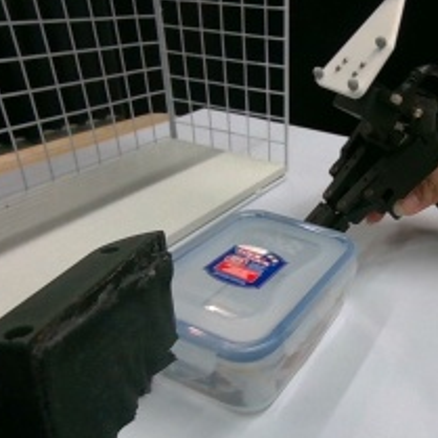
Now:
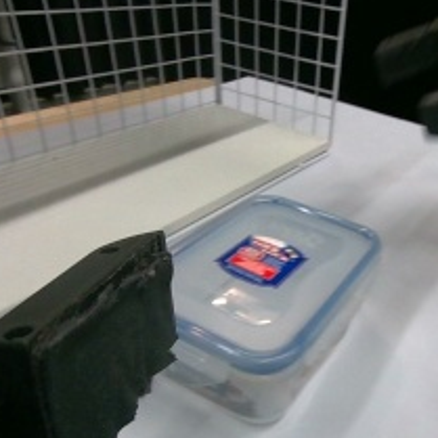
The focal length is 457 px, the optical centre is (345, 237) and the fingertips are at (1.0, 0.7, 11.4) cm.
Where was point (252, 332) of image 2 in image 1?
[236, 326]
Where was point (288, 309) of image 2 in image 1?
[269, 306]
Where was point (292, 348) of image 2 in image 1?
[272, 338]
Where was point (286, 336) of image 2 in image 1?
[266, 328]
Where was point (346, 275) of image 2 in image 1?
[323, 275]
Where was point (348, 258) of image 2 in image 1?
[325, 261]
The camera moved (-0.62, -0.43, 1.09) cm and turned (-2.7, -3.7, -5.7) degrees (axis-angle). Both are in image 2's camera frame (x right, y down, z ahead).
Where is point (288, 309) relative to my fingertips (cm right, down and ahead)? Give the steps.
In image 1: (269, 306)
Lens distortion: too large to triangulate
Estimated depth ≈ 20.3 cm
Right of the camera = (x - centre x) × depth / focal length = (288 - 345) × 20.3 / 457 = -2.5 cm
Down from the camera = (y - centre y) × depth / focal length = (309 - 237) × 20.3 / 457 = 3.2 cm
Offset = (right, down, depth) - fingertips = (-2.5, 3.2, 20.3) - (1.0, 0.7, 11.4) = (-3.5, 2.5, 8.9) cm
Would closing now pinch that exact spot? no
